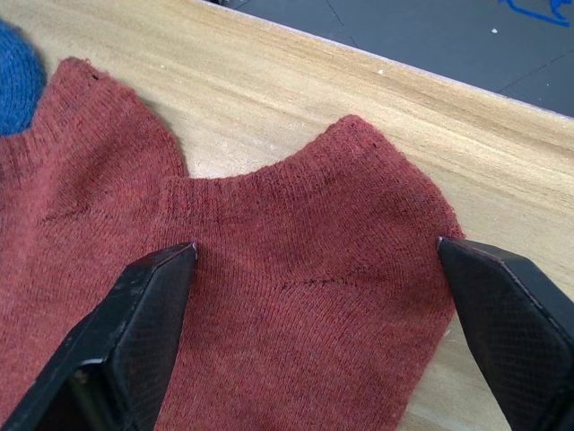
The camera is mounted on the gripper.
In the depth comparison of the spot at x=222, y=74 and the spot at x=466, y=305, the closer one is the spot at x=466, y=305.
The spot at x=394, y=102 appears at a camera distance of 0.109 m.
In camera coordinates, the red sock located at x=305, y=323 has a depth of 0.097 m.
The camera sees the spot at x=264, y=59 at a depth of 0.115 m.
By my estimate, the spot at x=264, y=231 is 0.102 m from the camera.
